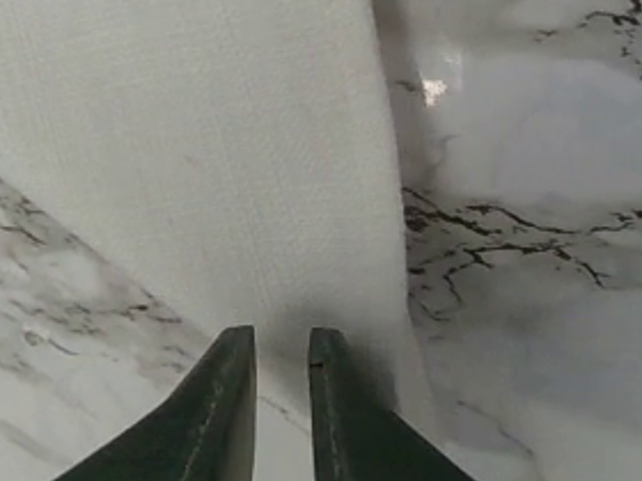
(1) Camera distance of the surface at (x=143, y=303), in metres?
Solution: Its depth is about 0.180 metres.
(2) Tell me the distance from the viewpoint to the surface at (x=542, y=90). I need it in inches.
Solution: Looks like 5.2 inches.
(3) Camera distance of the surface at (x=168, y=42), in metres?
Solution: 0.149 metres from the camera.
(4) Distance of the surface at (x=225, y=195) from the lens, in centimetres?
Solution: Looks like 15.7 centimetres.
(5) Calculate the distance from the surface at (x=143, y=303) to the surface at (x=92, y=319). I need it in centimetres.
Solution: It comes to 1.5 centimetres.
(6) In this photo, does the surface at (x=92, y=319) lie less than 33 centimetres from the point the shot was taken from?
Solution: yes
